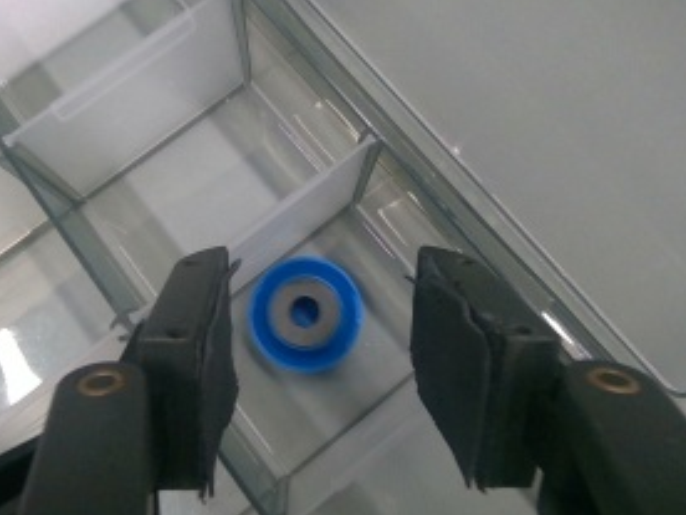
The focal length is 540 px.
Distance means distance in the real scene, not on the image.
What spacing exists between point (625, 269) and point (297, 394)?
0.306 ft

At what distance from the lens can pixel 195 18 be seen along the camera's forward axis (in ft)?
0.390

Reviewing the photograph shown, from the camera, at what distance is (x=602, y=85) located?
165 mm

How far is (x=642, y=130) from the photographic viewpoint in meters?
0.163

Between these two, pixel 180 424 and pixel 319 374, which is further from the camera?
pixel 319 374

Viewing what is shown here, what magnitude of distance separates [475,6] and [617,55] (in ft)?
0.142

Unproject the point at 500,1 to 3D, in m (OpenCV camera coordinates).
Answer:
(0.046, -0.076, 0.167)

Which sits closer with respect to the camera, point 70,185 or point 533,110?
point 70,185

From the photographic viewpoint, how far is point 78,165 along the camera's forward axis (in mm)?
132

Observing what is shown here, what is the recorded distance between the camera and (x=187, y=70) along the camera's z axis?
0.436ft

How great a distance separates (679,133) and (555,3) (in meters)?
0.051

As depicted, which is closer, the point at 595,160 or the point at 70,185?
the point at 70,185

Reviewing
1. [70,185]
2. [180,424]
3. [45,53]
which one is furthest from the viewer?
[45,53]

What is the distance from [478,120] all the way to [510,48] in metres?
0.025

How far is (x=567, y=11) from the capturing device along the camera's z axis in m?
0.169

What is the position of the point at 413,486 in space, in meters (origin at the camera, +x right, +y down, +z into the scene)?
(0.018, 0.059, 0.142)

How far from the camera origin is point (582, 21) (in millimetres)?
169

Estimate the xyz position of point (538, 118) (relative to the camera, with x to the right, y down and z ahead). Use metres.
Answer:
(0.054, -0.039, 0.160)

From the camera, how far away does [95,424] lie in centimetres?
4.6

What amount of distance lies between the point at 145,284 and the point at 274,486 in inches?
2.48

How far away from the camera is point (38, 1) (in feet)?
0.528

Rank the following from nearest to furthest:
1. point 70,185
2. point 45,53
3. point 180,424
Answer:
point 180,424
point 70,185
point 45,53

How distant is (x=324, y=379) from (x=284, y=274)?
3.0 centimetres
